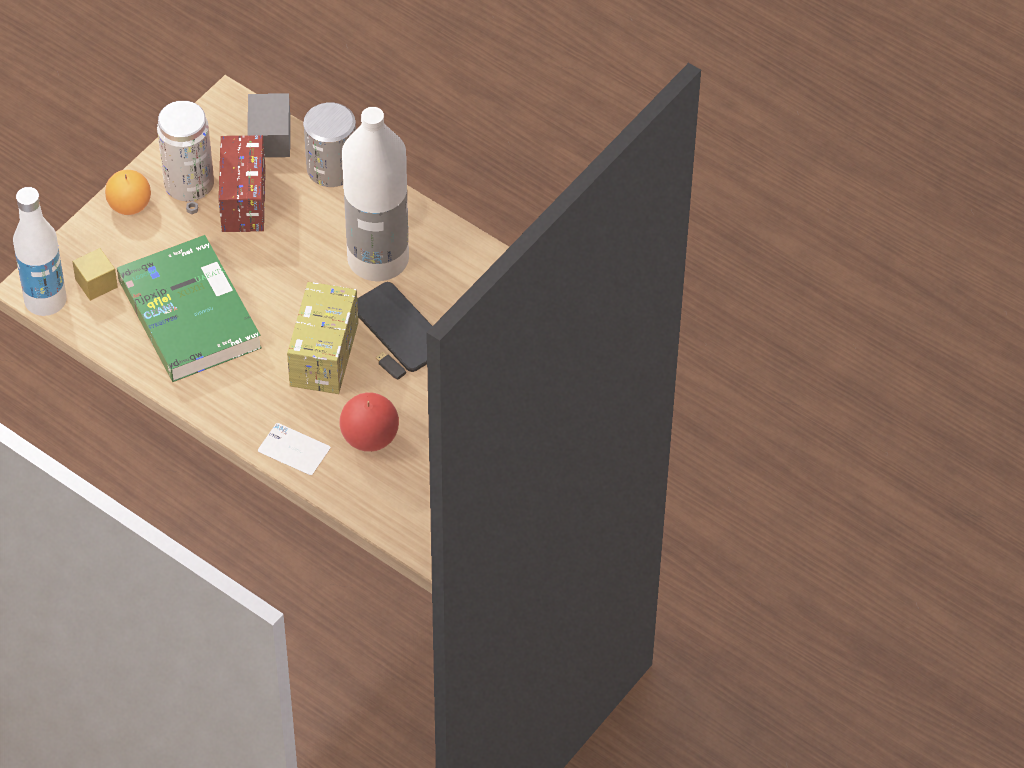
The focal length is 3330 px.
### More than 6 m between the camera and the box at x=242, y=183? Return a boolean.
false

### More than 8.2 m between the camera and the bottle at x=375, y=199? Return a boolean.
false

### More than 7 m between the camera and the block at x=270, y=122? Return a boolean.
false

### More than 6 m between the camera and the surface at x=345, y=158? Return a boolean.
false

